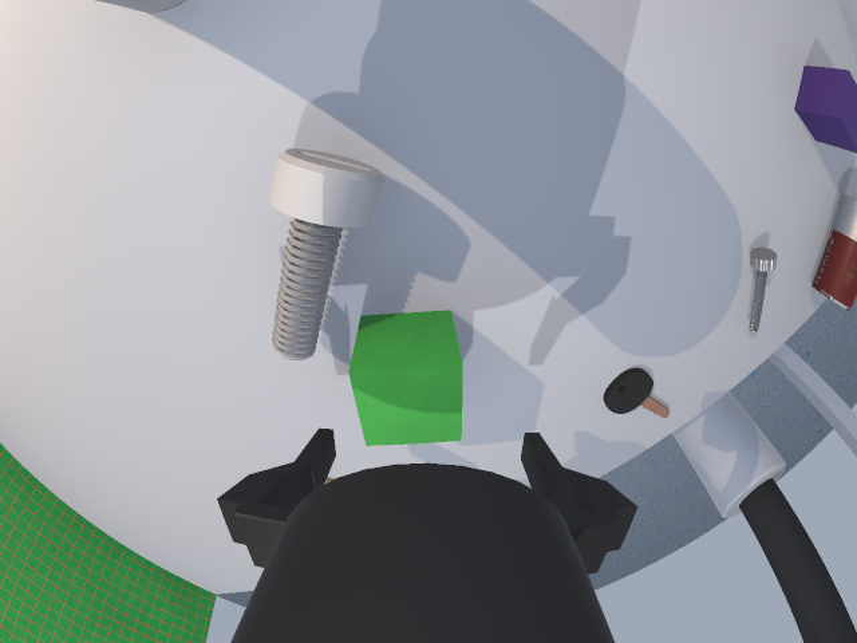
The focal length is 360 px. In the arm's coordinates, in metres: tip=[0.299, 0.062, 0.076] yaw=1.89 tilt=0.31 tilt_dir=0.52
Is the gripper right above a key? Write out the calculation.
Key: pixel (632, 393)
Going straight down, the gripper lands at: (425, 392)
Error right in the picture ≈ 0.102 m
Error up in the picture ≈ -0.005 m
Picture right, in the arm's axes = (cos(yaw), sin(yaw)) = (cos(1.89), sin(1.89)) = (-0.314, 0.949)
Picture up, in the arm's axes = (-sin(yaw), cos(yaw)) = (-0.949, -0.314)
Move = error right × picture right + error up × picture up = 0.102 × (-0.314, 0.949) + (-0.005) × (-0.949, -0.314) = (-0.027, 0.098) m
Target = tip + move = (0.299, 0.062) + (-0.027, 0.098) = (0.272, 0.160) m
Distance to move = √((-0.027)² + 0.098²) = 0.102 m
Lined up (within 0.02 m)? 0.102 ≥ 0.02, so no
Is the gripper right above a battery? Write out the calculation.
Battery: pixel (828, 259)
Going straight down, the gripper lands at: (425, 392)
Error right in the picture ≈ 0.231 m
Error up in the picture ≈ 0.080 m
Picture right, in the arm's axes = (cos(yaw), sin(yaw)) = (cos(1.89), sin(1.89)) = (-0.314, 0.949)
Picture up, in the arm's axes = (-sin(yaw), cos(yaw)) = (-0.949, -0.314)
Move = error right × picture right + error up × picture up = 0.231 × (-0.314, 0.949) + 0.080 × (-0.949, -0.314) = (-0.148, 0.194) m
Target = tip + move = (0.299, 0.062) + (-0.148, 0.194) = (0.151, 0.256) m
Distance to move = √((-0.148)² + 0.194²) = 0.244 m
Lined up (within 0.02 m)? 0.244 ≥ 0.02, so no
